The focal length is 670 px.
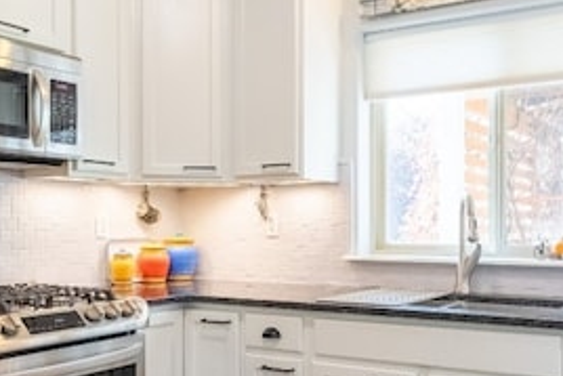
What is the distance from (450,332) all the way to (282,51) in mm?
1472

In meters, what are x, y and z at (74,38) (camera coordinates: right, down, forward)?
(-0.82, -0.59, 2.91)

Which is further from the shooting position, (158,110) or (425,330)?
(158,110)

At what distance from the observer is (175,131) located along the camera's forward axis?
124 inches

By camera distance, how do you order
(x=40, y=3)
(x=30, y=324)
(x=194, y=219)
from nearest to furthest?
(x=30, y=324) < (x=40, y=3) < (x=194, y=219)

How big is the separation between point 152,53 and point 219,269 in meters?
1.12

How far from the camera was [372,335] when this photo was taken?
2.34 metres

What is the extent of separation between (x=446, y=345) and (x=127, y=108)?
5.82 feet

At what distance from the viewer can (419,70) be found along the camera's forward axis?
9.77 ft

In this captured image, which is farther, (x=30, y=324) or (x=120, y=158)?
(x=120, y=158)

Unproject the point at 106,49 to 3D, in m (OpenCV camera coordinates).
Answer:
(-0.73, -0.58, 3.04)

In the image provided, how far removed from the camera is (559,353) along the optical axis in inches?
77.1

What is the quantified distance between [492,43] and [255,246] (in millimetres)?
1505

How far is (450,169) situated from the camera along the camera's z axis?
2982 mm

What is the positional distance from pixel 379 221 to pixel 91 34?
1486mm

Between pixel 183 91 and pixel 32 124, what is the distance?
0.73m

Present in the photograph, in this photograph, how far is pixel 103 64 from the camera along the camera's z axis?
3.02 meters

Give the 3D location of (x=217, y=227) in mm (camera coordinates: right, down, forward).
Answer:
(-322, 217, 3574)

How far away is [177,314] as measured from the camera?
285 cm

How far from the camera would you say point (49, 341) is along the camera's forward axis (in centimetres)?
223

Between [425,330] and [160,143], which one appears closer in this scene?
[425,330]

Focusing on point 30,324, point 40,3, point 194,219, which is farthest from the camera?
point 194,219

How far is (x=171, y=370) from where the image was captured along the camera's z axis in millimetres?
2806
